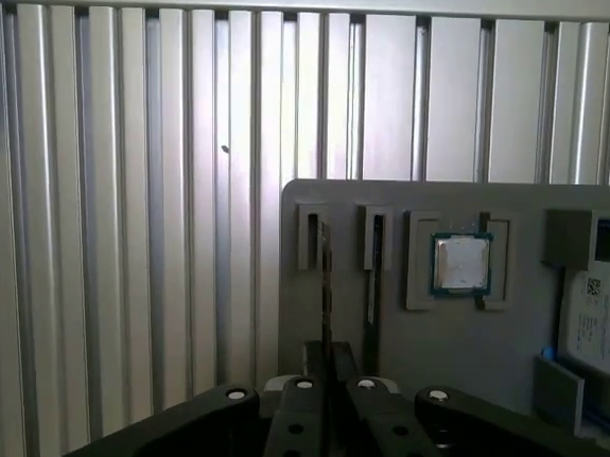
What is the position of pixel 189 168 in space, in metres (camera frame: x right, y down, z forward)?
(-0.068, -0.036, 0.247)

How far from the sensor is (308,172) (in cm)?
25.1

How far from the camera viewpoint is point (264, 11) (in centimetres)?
24.4

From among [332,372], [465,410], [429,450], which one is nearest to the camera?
[429,450]

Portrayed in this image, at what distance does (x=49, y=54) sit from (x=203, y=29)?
0.089 meters

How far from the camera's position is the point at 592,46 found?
0.258 metres

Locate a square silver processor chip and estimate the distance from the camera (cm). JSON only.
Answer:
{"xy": [462, 263], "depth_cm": 24.1}

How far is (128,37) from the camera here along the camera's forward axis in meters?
0.239

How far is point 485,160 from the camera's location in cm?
25.8

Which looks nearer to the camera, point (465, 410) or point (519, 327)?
point (465, 410)

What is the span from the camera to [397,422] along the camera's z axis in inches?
3.67

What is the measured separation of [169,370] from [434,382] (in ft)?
0.538

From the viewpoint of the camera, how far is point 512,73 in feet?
0.839

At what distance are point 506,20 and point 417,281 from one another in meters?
0.164

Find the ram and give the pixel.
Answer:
(326, 288)

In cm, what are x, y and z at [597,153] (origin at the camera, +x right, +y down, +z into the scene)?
(18.2, -4.7, 26.3)

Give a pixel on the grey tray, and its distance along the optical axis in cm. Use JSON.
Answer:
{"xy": [507, 352], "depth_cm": 25.9}

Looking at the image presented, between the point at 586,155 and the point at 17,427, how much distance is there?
1.283ft

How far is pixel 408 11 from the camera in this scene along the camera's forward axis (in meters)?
0.249

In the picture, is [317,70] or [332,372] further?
[317,70]
